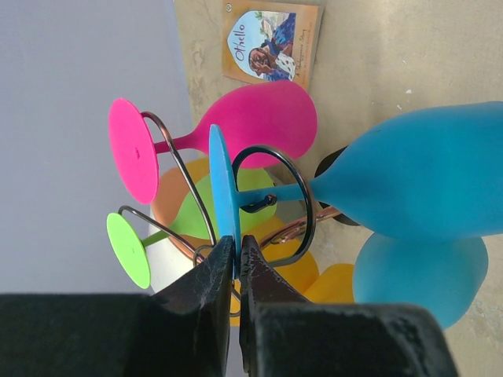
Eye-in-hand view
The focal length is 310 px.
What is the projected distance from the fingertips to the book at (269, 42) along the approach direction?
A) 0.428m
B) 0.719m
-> A
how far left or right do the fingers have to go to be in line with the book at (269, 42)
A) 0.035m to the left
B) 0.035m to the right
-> B
